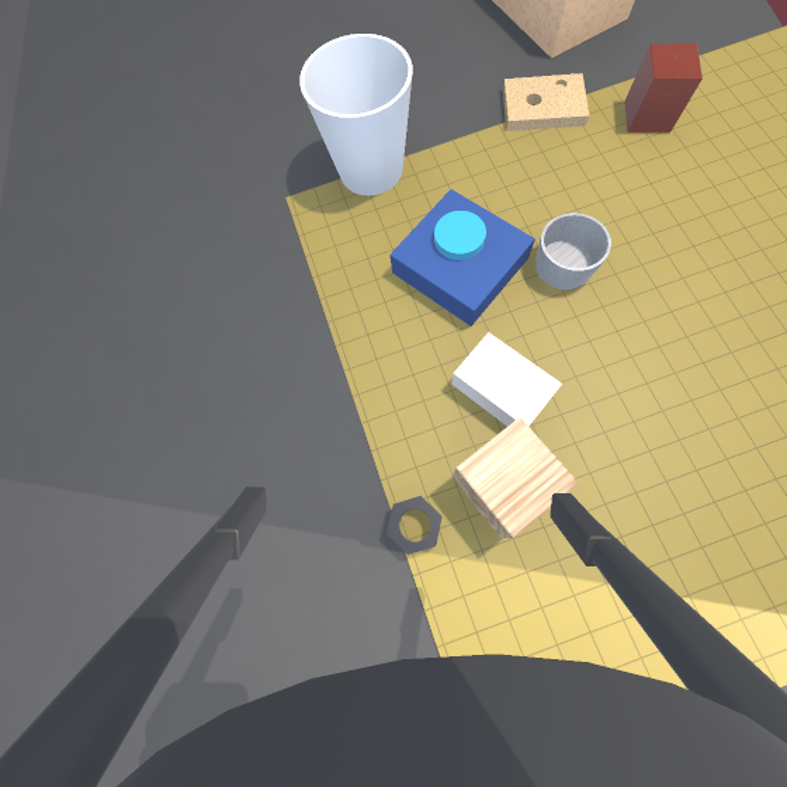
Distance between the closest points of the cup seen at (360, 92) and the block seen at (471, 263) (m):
0.050
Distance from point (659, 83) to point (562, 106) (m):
0.073
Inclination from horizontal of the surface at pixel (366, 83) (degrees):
82
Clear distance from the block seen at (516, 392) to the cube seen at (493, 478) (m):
0.004
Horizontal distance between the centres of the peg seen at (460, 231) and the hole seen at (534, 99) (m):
0.166
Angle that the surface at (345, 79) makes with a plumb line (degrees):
8
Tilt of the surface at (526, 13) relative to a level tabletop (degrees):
90
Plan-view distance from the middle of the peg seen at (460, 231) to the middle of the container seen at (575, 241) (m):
0.082
